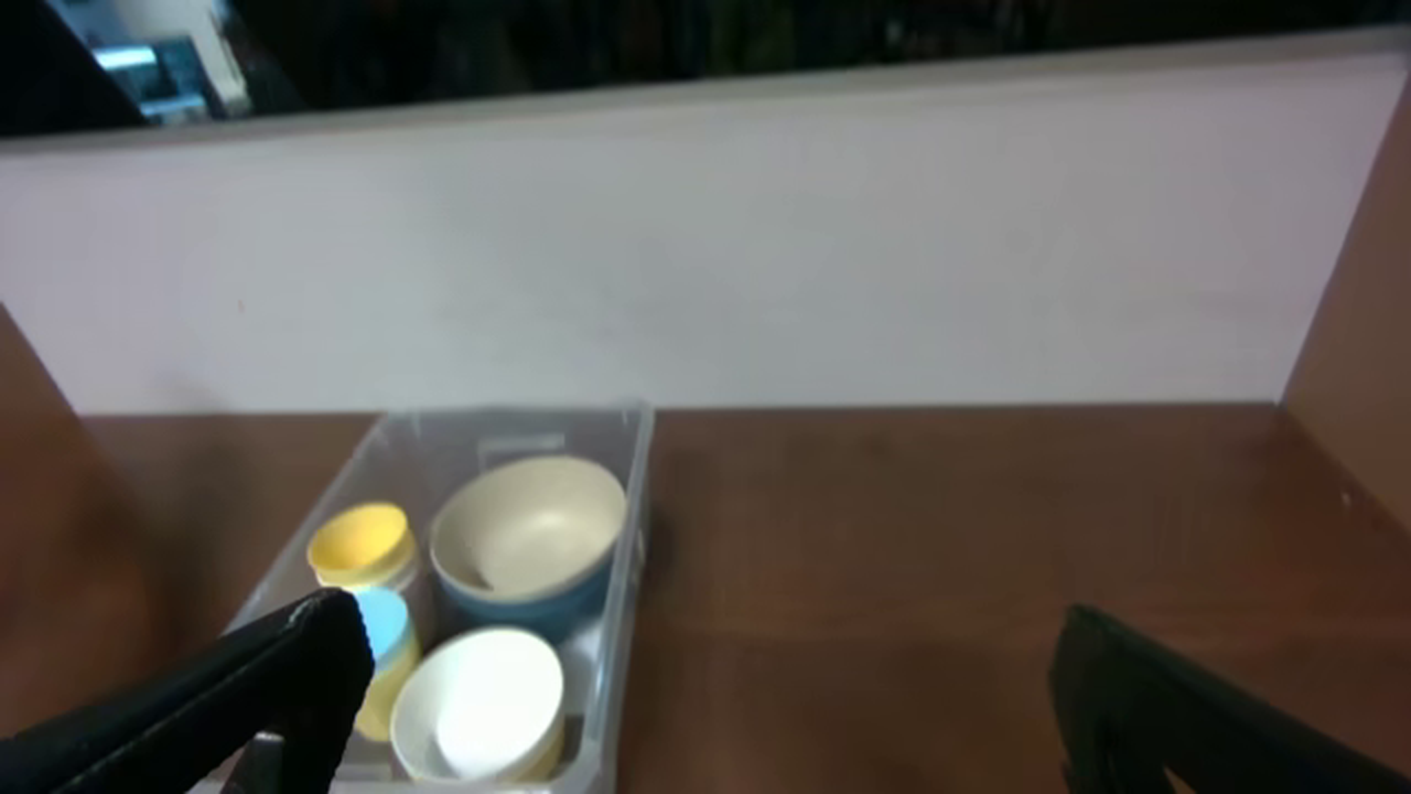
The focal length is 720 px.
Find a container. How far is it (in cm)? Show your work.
Position in the image: (389, 629)
Endpoints: (388, 589), (388, 739)
Span in pixels = 739 - 589 = 150 px
True span ≈ 10.9 cm
Depth = focal length · true span / span in pixels = 720 · 10.9 / 150 = 52.3 cm
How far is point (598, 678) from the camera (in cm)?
43.5
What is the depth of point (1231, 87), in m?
0.644
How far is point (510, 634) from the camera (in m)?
0.549
